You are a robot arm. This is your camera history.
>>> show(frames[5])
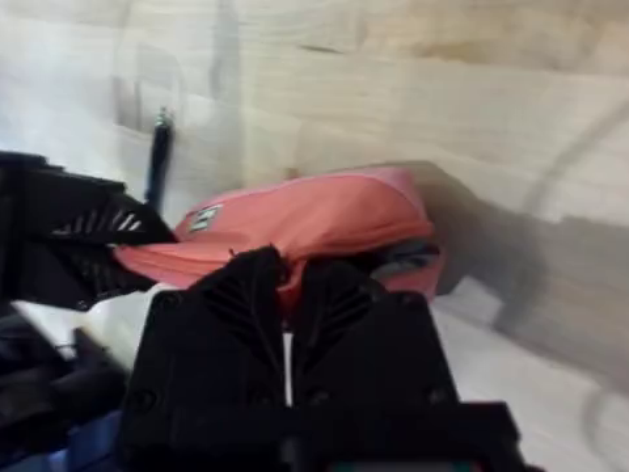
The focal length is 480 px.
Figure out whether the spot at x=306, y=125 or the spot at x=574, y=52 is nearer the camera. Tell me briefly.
Going with the spot at x=574, y=52.
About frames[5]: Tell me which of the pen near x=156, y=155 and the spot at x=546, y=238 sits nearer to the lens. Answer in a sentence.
It looks like the spot at x=546, y=238 is nearer.
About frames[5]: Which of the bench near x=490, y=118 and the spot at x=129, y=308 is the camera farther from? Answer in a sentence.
The spot at x=129, y=308 is the farther one.
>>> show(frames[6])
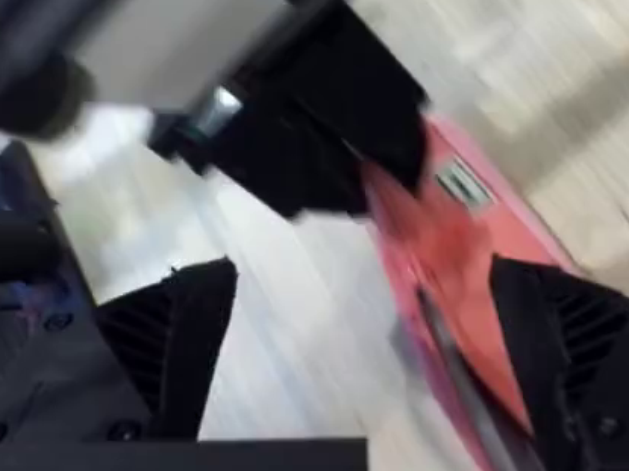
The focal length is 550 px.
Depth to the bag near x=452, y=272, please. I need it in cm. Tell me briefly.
Roughly 27 cm from the viewpoint.
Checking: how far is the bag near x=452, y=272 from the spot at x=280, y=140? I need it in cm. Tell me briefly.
Looks like 11 cm.
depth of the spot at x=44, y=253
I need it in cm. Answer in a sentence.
It's about 50 cm away.
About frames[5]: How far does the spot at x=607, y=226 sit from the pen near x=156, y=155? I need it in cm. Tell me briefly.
About 35 cm.
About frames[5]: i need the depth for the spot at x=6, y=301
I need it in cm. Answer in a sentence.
The spot at x=6, y=301 sits about 30 cm away.
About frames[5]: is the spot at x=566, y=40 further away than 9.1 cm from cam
Yes
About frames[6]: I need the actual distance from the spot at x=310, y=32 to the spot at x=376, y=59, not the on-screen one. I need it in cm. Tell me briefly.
Estimated: 3 cm.
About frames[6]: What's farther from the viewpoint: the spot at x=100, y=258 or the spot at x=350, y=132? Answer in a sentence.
The spot at x=100, y=258 is further.
